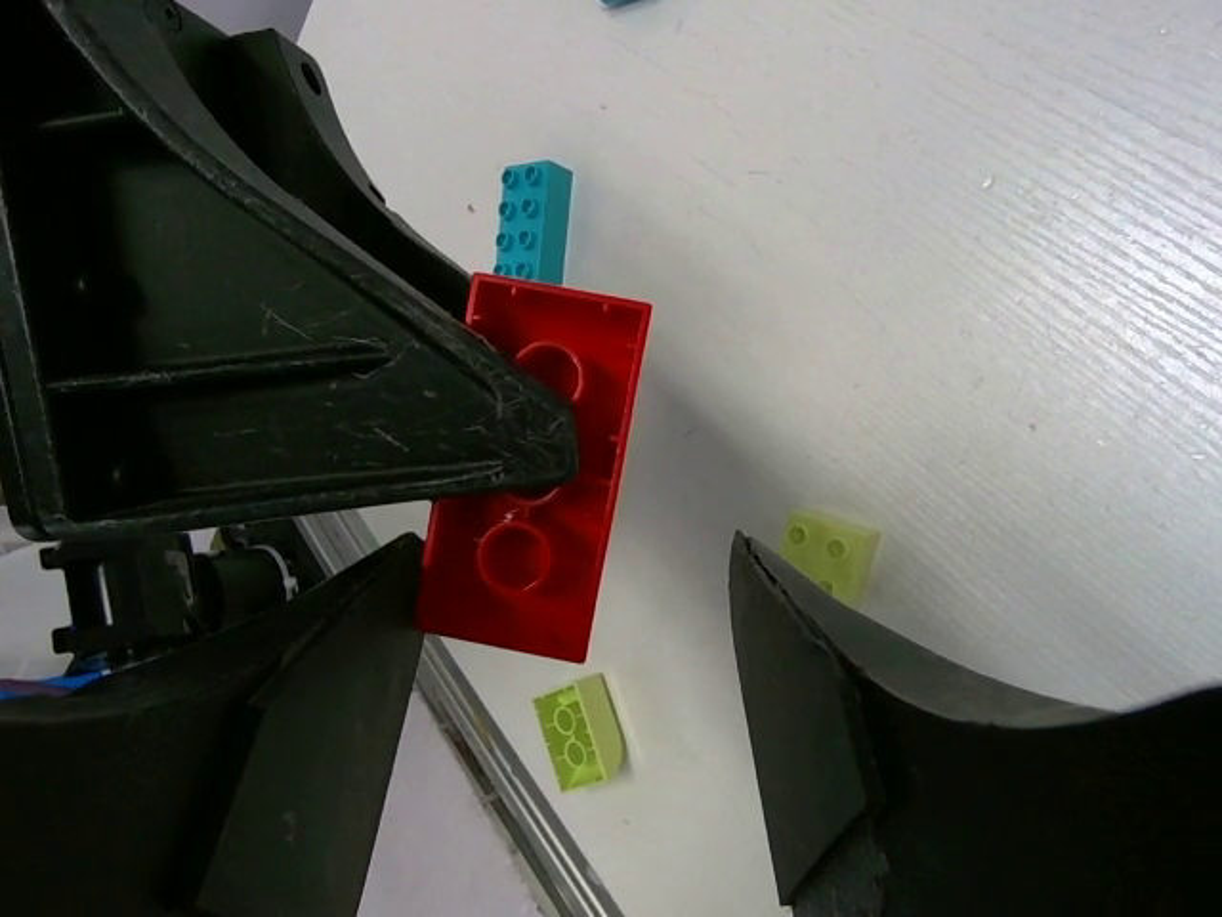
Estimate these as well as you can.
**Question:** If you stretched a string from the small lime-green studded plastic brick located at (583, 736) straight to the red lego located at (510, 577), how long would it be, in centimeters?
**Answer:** 25 cm

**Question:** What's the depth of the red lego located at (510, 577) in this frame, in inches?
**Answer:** 5 in

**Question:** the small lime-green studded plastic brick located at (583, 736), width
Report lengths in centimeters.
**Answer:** 4 cm

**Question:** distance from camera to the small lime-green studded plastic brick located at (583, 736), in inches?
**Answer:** 14 in

